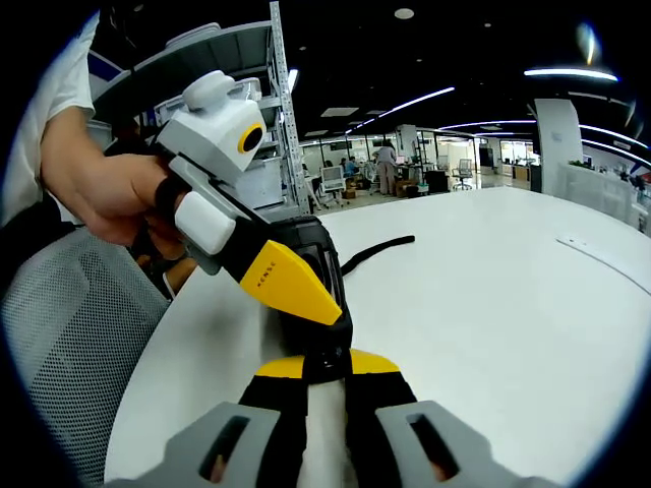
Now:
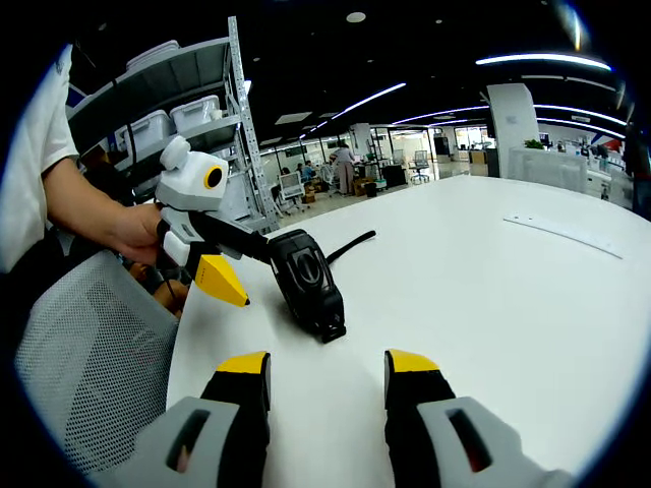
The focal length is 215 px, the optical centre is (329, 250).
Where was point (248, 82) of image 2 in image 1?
[294, 71]
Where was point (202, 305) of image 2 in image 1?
[200, 292]
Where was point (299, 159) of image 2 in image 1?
[343, 153]
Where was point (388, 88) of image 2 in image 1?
[436, 91]
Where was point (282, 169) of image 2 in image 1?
[325, 161]
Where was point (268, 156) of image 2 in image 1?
[312, 147]
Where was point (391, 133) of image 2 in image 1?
[437, 138]
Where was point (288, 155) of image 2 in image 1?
[333, 148]
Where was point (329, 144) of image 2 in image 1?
[374, 143]
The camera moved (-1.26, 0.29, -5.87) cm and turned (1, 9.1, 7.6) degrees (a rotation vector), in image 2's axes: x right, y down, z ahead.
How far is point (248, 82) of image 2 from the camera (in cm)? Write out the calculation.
Same point in image 1: (294, 71)
Lens distortion: too large to triangulate
Depth by eye ≈ 238.7 cm
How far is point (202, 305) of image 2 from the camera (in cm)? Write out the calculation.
Same point in image 1: (200, 292)
Lens distortion: too large to triangulate
Depth by eye ≈ 28.4 cm
